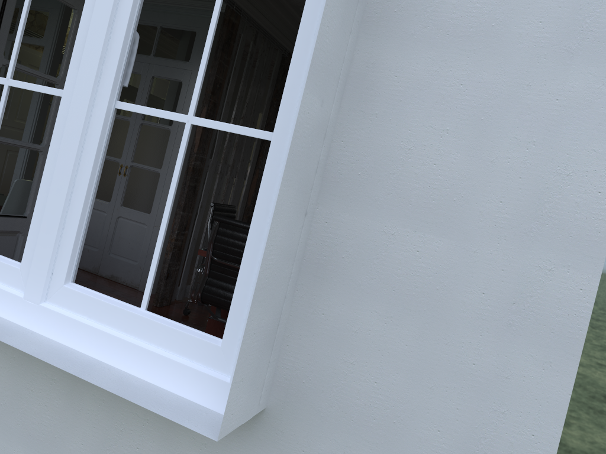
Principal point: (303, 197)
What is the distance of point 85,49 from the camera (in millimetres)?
1587

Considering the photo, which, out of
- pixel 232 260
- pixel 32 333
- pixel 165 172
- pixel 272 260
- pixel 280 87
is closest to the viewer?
pixel 272 260

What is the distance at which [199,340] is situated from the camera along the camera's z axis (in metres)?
1.38

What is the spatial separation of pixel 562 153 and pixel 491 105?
199 millimetres

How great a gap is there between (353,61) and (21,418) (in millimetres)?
1566

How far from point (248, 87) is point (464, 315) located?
720 centimetres

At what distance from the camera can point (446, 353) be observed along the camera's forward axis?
1279 millimetres

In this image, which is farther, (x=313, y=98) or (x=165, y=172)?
(x=165, y=172)

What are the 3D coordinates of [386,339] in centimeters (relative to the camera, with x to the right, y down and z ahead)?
(21, 36, 133)

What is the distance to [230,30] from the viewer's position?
4677 mm

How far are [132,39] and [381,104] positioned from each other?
0.78 m

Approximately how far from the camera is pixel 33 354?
1.40 metres

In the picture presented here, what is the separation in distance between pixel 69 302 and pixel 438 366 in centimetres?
106

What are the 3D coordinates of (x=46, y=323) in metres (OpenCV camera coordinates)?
(-0.76, 0.37, 1.55)

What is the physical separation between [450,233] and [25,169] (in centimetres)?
283

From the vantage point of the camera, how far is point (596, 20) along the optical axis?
4.01 ft

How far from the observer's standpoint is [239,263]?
3.31 metres

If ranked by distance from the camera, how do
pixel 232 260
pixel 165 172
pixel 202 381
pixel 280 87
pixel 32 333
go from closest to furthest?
pixel 202 381 < pixel 32 333 < pixel 232 260 < pixel 165 172 < pixel 280 87

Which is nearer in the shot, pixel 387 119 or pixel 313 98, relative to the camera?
pixel 313 98

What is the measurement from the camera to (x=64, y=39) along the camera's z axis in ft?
10.7

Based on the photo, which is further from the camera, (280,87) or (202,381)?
(280,87)

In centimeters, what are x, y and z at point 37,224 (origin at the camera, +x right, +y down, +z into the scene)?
(-82, 8, 162)

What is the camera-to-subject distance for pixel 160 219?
5.02 m
